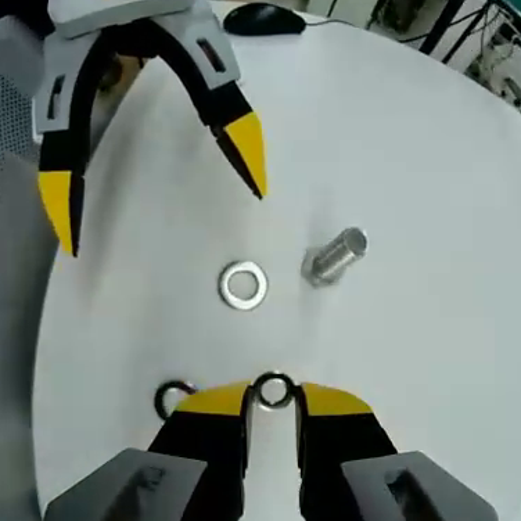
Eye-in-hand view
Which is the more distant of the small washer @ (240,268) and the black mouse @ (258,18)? the black mouse
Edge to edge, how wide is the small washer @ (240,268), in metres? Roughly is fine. 0.03 metres
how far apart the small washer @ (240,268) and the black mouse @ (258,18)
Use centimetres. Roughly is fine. 32 centimetres
